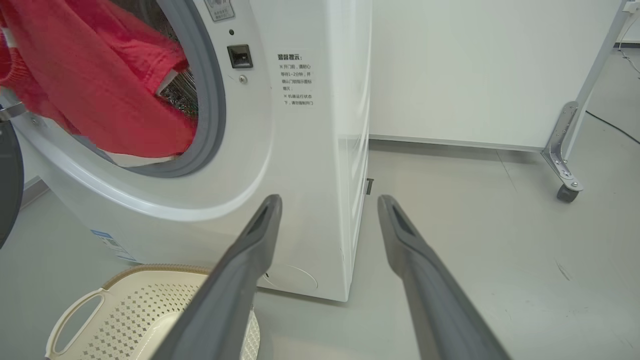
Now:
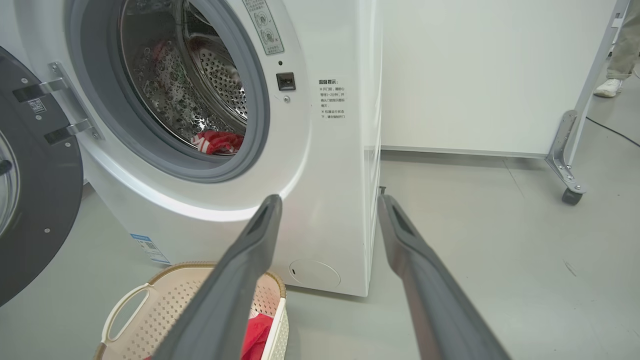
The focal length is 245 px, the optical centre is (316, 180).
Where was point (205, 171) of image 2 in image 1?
[160, 164]
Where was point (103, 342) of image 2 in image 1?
[47, 356]
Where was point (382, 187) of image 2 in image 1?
[369, 179]
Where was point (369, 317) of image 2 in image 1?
[348, 323]
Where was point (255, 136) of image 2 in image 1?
[210, 125]
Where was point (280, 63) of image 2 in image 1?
[231, 32]
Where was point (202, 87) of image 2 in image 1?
hidden
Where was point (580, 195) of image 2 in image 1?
[576, 192]
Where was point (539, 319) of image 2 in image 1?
[530, 327]
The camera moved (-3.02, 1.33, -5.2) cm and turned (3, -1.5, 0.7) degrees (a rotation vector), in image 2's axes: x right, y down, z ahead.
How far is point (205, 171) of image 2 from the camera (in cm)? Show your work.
In image 1: (160, 164)
Lens distortion: small
Corrected for the turn = (160, 164) rotated by (-3, 1.5, -0.7) degrees = (169, 179)
Disparity in x = 169 - 205 = -36 px
Pixels from centre = 169 - 316 = -147 px
Depth = (focal length * move right - pixels from centre * move ahead) / disparity = (245 * (-3.02) - (-147) * (-5.2)) / (-36) = (-739.9 - 764.4) / (-36) = -1504.3 / (-36) = 41.8 cm
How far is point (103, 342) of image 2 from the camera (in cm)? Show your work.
In image 1: (47, 356)
Lens distortion: too large to triangulate
Depth by eye: about 35.7 cm
